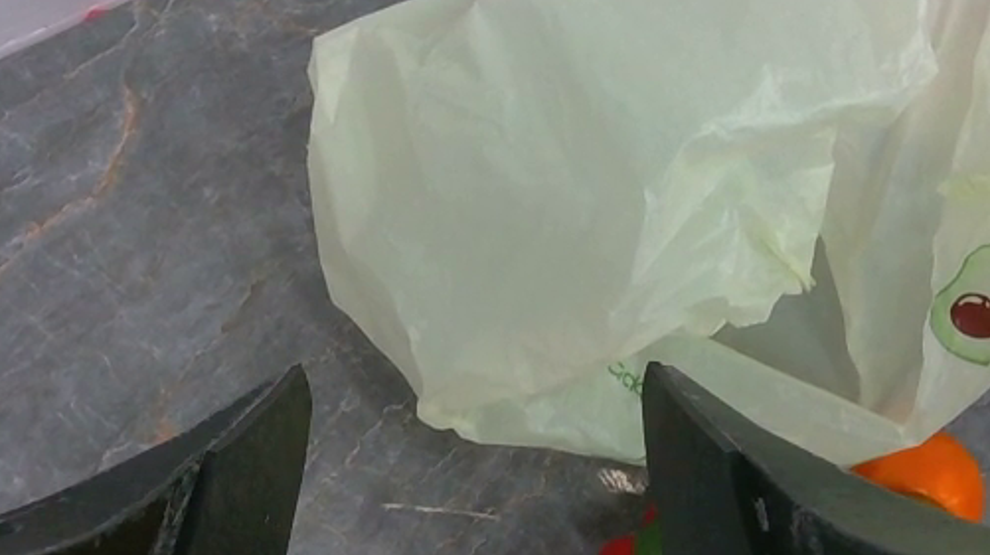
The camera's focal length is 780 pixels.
Q: is the bag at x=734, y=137 on the gripper's right side
Yes or no?
A: Yes
Q: How far in front of the end effector tip, along its axis, is the bag? No need to be exact.
A: Roughly 158 mm
